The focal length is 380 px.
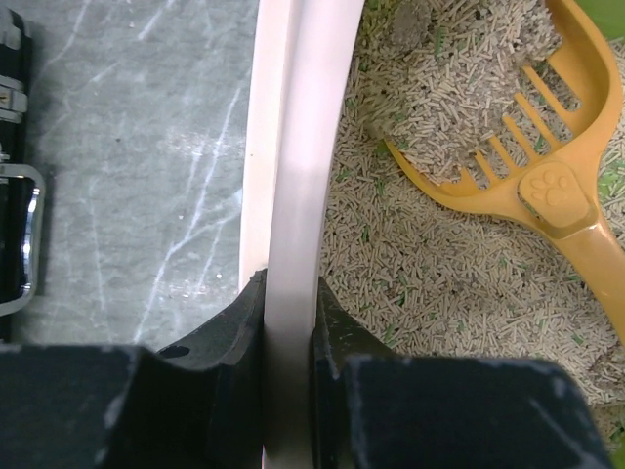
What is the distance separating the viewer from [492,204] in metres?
0.188

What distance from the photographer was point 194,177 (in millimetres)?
271

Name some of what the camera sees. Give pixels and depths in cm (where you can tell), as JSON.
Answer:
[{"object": "scoop", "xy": [552, 191]}, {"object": "litter box", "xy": [294, 147], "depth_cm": 8.7}]

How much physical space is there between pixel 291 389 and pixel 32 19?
31.9 cm

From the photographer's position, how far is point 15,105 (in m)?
0.246

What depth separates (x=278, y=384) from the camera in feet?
0.310

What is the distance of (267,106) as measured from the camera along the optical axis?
0.137m

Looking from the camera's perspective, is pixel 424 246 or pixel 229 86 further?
pixel 229 86

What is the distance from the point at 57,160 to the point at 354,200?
8.69 inches

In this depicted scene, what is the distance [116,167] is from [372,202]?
186mm

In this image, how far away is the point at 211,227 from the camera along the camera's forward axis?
10.77 inches

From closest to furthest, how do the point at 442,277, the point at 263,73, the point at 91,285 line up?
the point at 263,73
the point at 442,277
the point at 91,285

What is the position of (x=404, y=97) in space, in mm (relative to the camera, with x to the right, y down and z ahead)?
(52, -77, 211)

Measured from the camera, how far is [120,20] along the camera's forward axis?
0.860 ft

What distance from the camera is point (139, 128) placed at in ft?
0.883

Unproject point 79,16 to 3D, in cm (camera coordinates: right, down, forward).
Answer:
(-16.1, -15.4, 26.4)

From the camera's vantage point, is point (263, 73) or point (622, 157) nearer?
point (263, 73)

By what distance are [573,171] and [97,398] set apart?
0.191m
